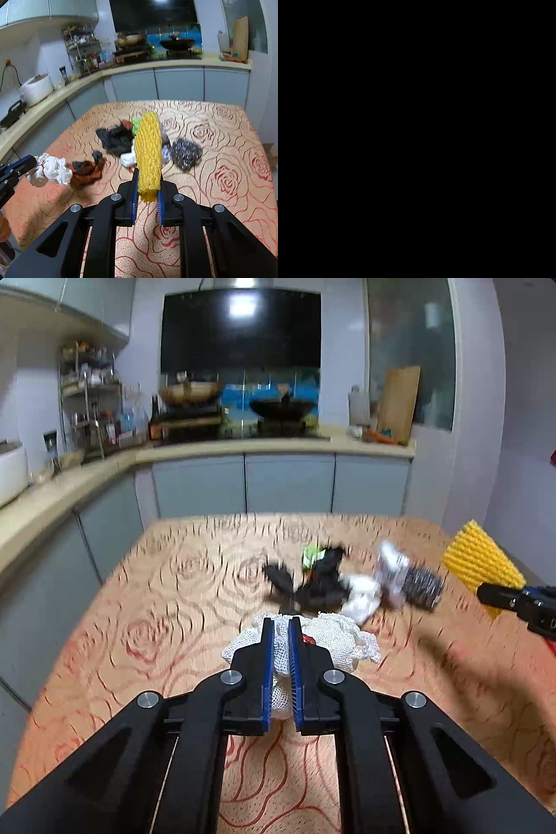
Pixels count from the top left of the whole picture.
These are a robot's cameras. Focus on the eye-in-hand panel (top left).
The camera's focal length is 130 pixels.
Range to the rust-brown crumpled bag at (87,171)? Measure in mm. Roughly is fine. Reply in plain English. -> The distance from the camera to the rust-brown crumpled bag at (87,171) is 241 millimetres.
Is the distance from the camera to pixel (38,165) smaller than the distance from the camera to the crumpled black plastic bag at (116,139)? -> Yes
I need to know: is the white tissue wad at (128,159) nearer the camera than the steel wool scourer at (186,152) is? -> No
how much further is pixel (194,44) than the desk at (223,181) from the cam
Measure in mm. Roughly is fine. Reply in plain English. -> The offset in depth of pixel (194,44) relative to the desk at (223,181) is 833 millimetres.
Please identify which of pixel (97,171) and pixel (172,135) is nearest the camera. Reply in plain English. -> Between pixel (97,171) and pixel (172,135), the one more in the foreground is pixel (97,171).
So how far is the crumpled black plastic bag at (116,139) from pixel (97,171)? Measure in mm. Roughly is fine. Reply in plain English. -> The distance of the crumpled black plastic bag at (116,139) from pixel (97,171) is about 79 millimetres.
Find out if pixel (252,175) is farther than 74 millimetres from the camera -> Yes
